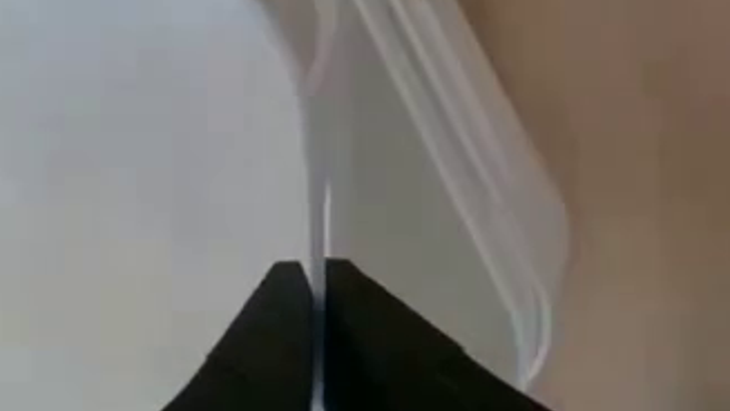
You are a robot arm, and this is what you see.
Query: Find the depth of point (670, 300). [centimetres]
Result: Point (670, 300) sits about 27 cm away.
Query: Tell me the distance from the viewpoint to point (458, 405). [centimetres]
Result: Around 7 cm.
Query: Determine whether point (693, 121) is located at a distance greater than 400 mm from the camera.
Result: no
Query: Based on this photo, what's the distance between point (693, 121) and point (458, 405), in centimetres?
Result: That's roughly 21 cm.
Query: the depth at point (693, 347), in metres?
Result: About 0.27 m from the camera.
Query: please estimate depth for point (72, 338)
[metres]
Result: Looks like 0.18 m.
